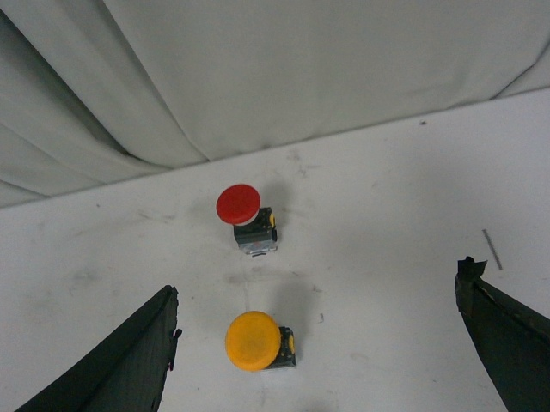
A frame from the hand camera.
Would the hand remain short of the yellow cap following a 5 centimetres forward move along its axis?
Answer:
Yes.
Is the red-capped button on the gripper's right or left side?
Answer:
left
Where does the yellow cap sit, left or right, with respect to the gripper?
Answer:
left
Give me the range from the camera to the red-capped button. Answer in cm. Digits only.
Answer:
28.5
Based on the wrist camera, what up or down move of the end effector aligns it with the yellow cap? Answer in cm. Digits only. Positive means up.
Answer:
-11.9
